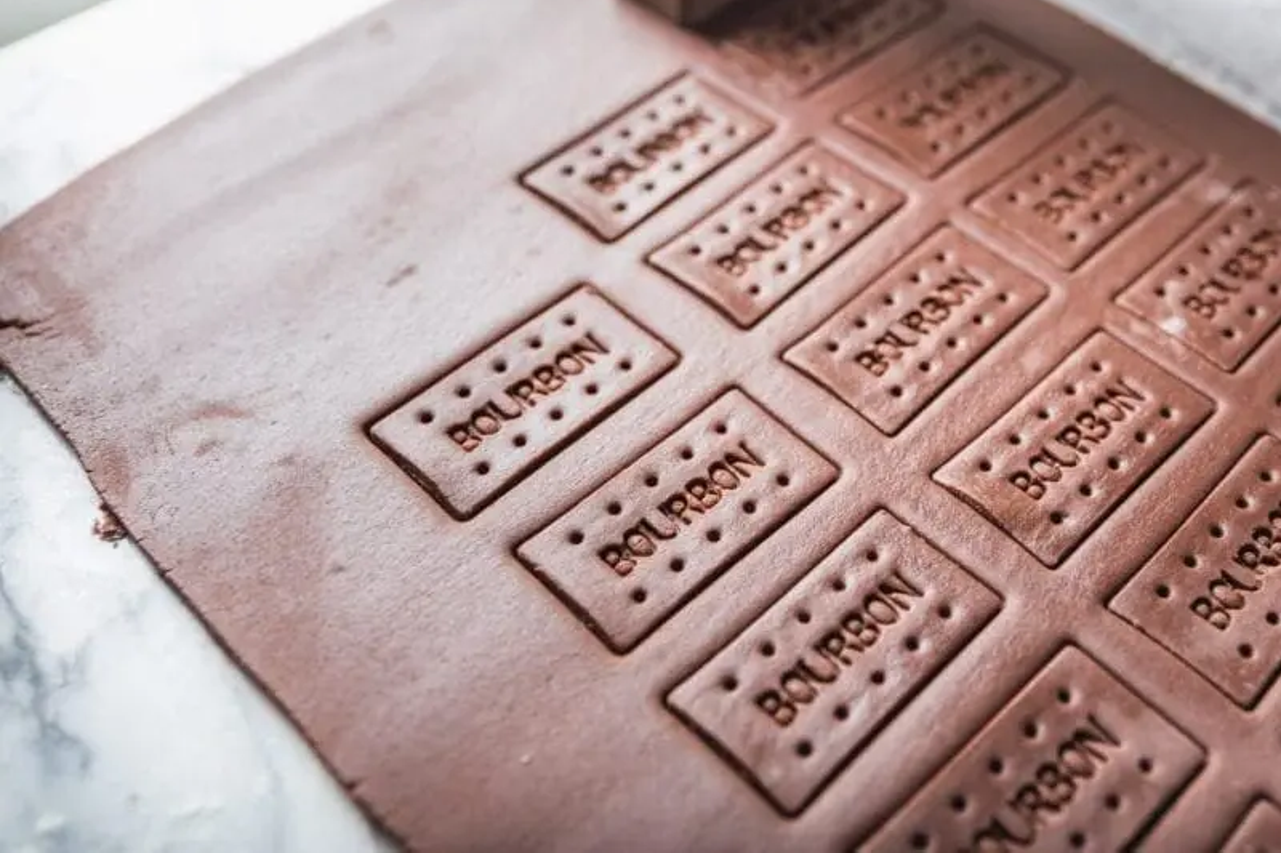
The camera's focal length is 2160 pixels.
open gripper how much for the embossed biscuit shape at column 835, row 660?
a) 5 cm
b) 3 cm
b)
